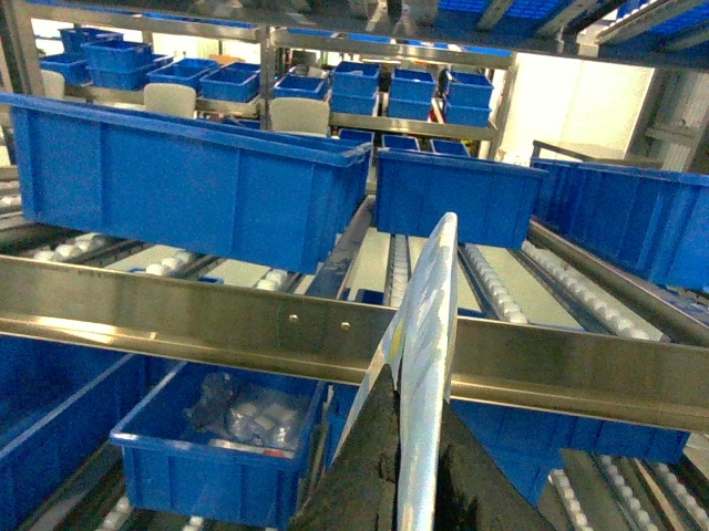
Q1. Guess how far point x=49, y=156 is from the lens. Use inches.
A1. Looks like 24.6 in.

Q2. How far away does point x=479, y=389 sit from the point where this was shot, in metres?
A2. Approximately 0.494 m.

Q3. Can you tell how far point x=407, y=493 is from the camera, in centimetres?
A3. The camera is 7.2 cm from point x=407, y=493.

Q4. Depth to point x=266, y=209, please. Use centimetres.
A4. Its depth is about 60.7 cm.

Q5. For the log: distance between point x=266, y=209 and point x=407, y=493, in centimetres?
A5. 56.7 cm

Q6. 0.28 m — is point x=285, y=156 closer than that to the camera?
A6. no

